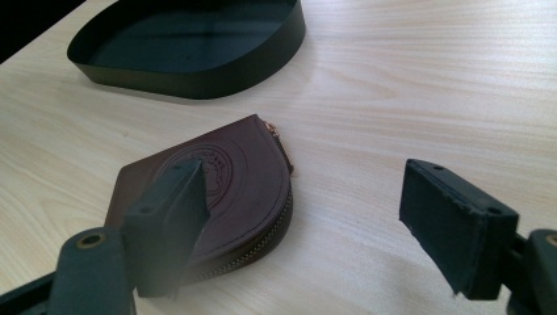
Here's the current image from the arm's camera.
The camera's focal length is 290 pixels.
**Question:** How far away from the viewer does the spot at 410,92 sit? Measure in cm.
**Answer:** Approximately 19.1 centimetres.

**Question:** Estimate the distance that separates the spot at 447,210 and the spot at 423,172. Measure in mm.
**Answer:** Approximately 14 millimetres.

